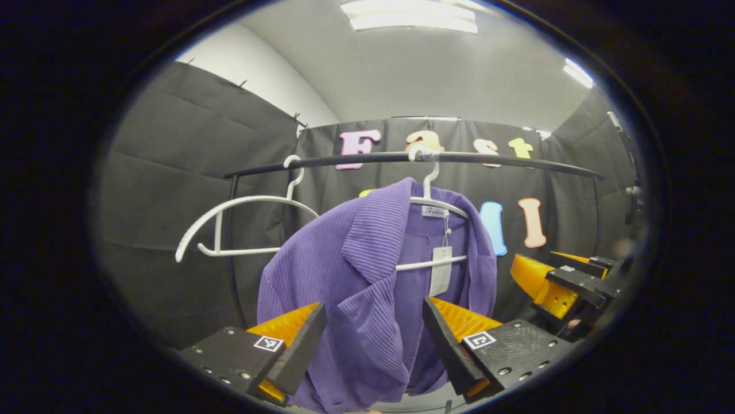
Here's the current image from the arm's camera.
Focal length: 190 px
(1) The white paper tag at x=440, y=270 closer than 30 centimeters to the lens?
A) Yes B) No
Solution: A) Yes
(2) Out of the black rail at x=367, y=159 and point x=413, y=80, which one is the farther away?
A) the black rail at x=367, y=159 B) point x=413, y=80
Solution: B) point x=413, y=80
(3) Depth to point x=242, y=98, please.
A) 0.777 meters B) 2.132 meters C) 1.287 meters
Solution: A) 0.777 meters
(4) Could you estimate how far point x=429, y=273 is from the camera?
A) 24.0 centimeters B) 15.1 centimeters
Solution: A) 24.0 centimeters
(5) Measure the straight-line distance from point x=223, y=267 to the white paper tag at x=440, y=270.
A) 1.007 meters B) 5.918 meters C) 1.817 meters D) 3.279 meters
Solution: A) 1.007 meters
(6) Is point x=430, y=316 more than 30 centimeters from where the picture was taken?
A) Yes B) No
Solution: B) No
